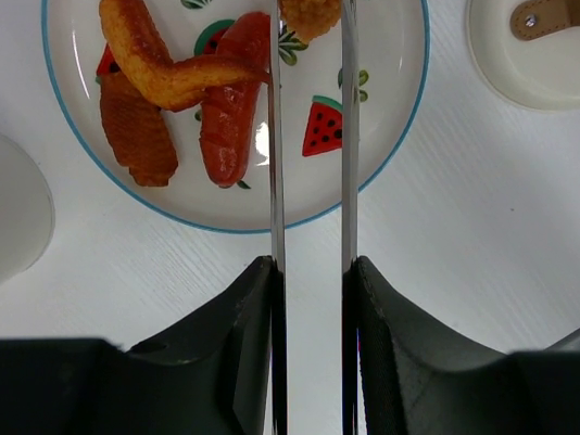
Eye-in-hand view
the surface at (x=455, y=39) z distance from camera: 237 millimeters.
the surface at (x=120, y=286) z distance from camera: 295 millimeters.
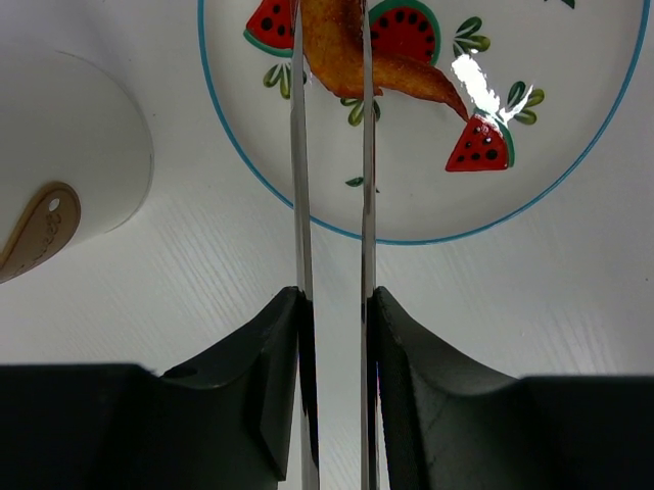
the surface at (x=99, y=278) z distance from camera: 257 millimeters.
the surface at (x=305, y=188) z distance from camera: 221 millimeters.
